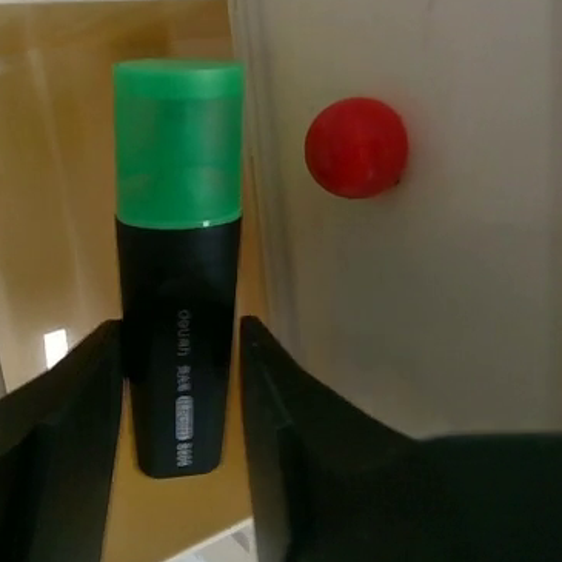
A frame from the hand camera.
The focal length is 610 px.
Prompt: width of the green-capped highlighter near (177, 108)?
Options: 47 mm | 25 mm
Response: 25 mm

